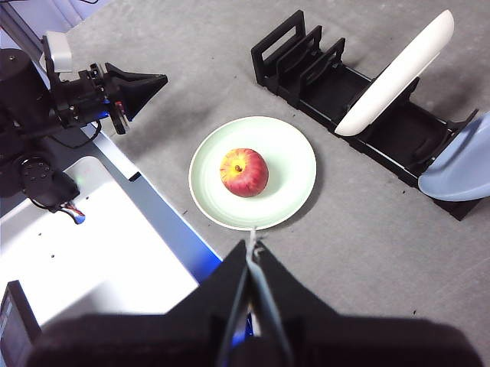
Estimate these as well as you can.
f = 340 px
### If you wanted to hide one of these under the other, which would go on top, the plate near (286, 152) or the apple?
The plate

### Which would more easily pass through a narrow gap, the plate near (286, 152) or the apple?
The apple

